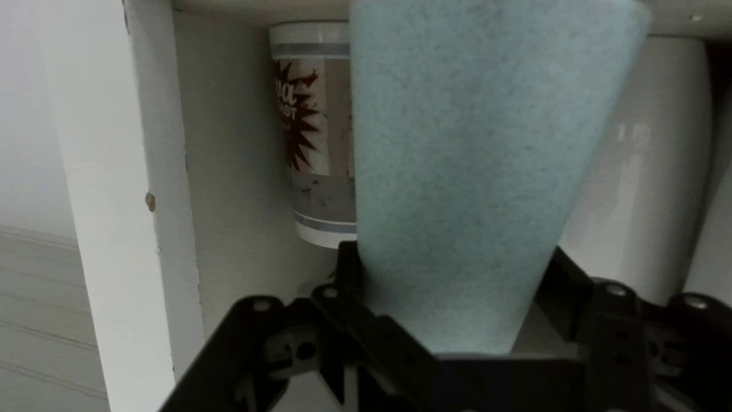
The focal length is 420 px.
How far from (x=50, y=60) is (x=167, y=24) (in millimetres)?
40

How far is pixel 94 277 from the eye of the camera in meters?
0.17

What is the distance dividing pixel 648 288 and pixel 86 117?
0.26m

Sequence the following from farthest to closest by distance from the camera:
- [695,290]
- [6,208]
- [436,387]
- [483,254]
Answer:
[6,208], [695,290], [483,254], [436,387]

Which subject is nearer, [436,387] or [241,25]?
[436,387]

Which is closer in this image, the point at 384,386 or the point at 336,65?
the point at 384,386

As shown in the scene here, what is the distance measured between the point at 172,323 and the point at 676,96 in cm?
25.3

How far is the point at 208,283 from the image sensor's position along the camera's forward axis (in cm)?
18.9

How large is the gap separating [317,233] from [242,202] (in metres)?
0.04

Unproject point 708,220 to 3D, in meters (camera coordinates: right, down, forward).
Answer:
(0.149, 0.005, 0.184)

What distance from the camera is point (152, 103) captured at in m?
0.14

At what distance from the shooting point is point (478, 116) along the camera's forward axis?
10.1 cm

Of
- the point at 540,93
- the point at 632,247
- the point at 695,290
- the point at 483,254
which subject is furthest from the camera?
the point at 632,247

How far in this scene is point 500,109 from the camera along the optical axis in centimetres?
9.9

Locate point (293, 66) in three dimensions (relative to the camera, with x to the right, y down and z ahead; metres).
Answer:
(-0.036, -0.068, 0.200)

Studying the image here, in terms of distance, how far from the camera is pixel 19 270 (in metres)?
0.54

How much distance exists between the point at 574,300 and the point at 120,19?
6.55 inches

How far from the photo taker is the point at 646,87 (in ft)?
0.67

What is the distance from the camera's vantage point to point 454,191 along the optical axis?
0.369ft

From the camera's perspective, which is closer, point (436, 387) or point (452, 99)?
point (436, 387)

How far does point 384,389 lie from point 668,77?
213 millimetres

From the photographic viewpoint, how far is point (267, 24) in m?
0.21

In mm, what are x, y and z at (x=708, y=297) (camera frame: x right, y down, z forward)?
(91, 24, 112)
